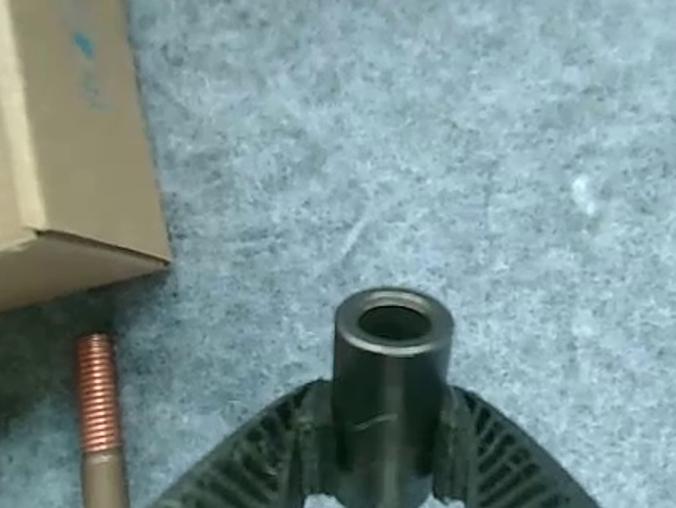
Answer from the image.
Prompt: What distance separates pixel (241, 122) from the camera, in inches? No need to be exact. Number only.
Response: 7

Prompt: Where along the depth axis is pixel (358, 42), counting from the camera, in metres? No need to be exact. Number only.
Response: 0.18

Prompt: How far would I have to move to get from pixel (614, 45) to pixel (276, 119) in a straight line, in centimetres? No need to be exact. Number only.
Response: 8

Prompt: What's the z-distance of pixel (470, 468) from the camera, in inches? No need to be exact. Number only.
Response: 4

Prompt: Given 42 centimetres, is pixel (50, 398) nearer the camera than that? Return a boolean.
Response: true

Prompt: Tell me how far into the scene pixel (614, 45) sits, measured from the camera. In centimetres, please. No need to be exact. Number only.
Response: 17

